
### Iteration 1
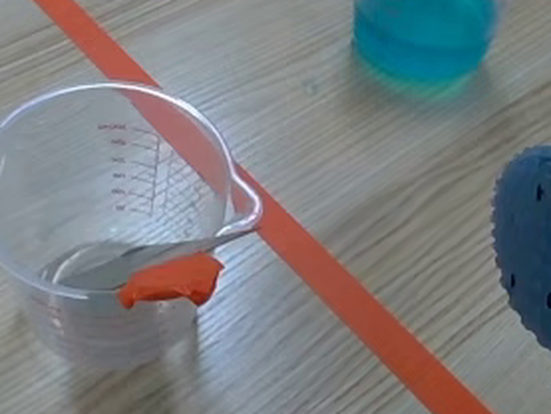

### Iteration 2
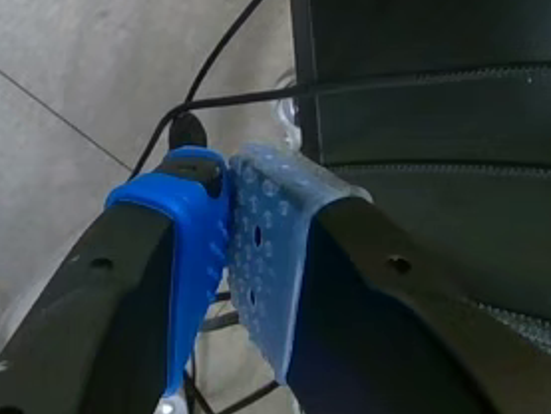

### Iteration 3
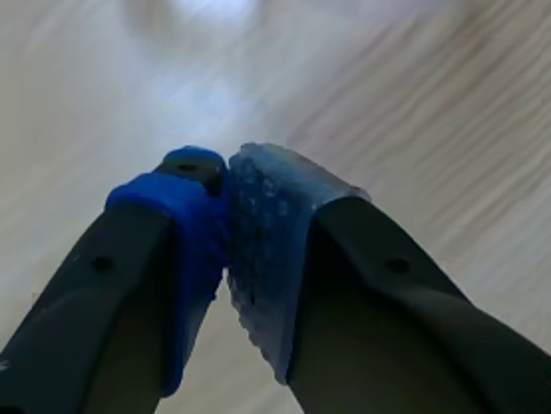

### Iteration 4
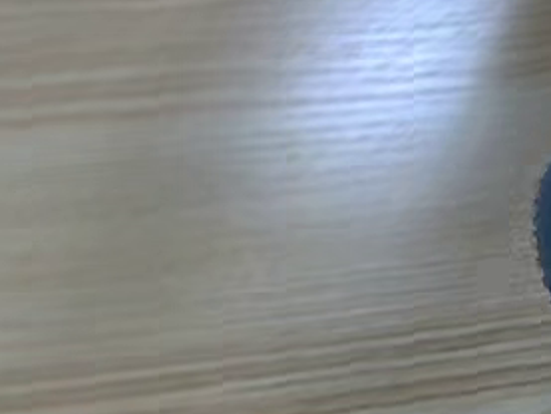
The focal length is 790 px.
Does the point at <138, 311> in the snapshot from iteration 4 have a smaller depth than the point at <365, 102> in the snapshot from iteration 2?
yes

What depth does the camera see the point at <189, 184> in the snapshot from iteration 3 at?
11.1 centimeters

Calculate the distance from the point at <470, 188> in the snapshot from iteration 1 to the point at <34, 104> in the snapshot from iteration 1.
22.4 centimeters

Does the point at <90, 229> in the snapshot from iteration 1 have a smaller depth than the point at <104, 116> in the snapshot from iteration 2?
yes

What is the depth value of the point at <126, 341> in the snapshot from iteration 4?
20.0 centimeters

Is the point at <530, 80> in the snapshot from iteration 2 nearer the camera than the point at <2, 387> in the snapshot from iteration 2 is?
no

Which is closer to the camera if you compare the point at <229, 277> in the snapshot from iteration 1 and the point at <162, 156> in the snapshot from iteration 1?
the point at <162, 156> in the snapshot from iteration 1

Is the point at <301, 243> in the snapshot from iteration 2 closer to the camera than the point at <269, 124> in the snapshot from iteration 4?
yes

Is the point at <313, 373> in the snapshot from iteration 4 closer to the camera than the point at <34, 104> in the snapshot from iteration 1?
yes

